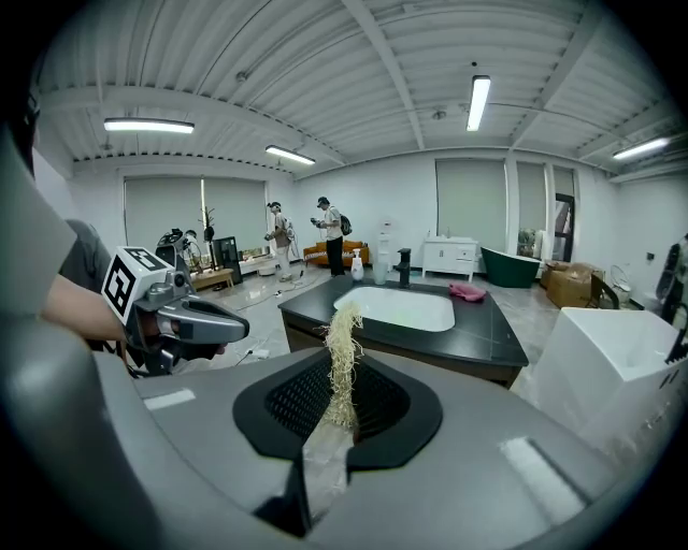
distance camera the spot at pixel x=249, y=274 3.98m
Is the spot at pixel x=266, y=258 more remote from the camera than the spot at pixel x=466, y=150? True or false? true
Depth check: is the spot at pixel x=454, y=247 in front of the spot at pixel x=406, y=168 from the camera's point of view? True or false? true
